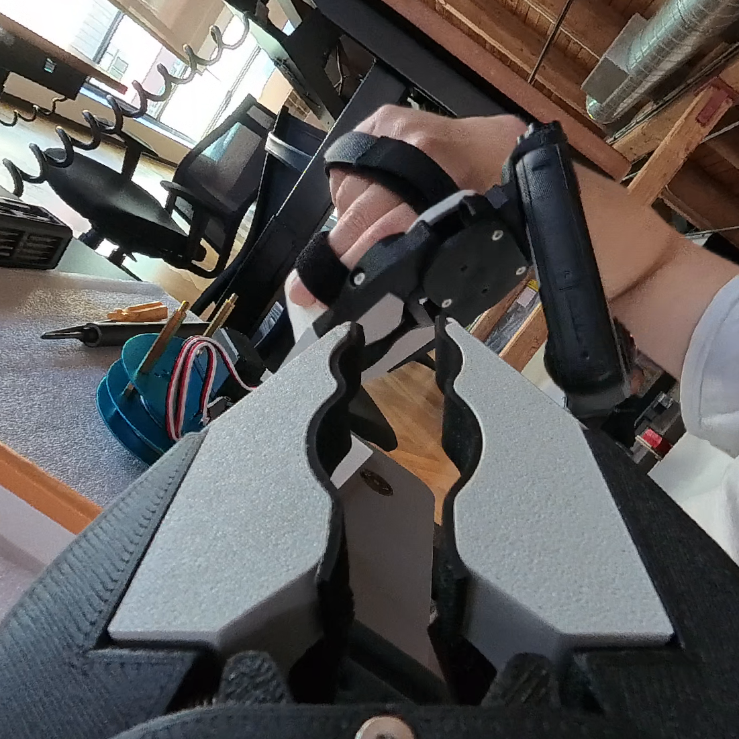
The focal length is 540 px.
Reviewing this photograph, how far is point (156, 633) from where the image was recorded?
0.066 metres

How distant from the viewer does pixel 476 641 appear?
0.238 feet

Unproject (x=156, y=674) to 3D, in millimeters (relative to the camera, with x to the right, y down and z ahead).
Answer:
(-23, 34, 62)

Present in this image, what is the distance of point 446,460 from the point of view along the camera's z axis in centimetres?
328.9

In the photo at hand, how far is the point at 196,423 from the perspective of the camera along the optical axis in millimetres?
290

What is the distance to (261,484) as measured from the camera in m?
0.086

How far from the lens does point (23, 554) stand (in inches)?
5.20

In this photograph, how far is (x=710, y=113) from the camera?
3372mm

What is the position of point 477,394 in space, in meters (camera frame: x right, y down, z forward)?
(0.021, 0.005, 0.103)

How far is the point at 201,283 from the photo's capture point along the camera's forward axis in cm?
318.9

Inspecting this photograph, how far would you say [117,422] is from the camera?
0.293m

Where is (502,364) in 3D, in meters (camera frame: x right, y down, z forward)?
(0.029, -0.001, 0.112)

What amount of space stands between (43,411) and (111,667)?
270 mm
